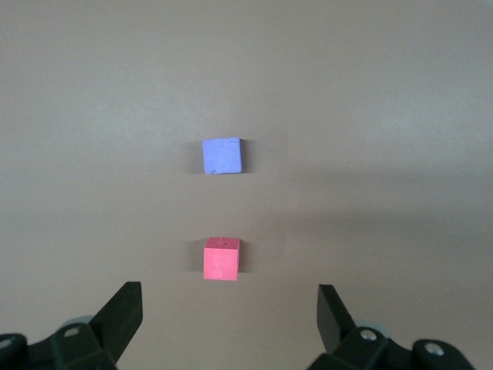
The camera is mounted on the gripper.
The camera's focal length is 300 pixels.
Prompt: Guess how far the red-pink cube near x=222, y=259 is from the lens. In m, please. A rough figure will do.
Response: approx. 0.53 m

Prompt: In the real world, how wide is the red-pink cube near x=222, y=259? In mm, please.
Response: approx. 63 mm

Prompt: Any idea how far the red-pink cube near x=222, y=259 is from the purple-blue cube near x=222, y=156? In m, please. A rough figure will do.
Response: approx. 0.18 m

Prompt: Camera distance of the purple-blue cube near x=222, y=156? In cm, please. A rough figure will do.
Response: approx. 50 cm

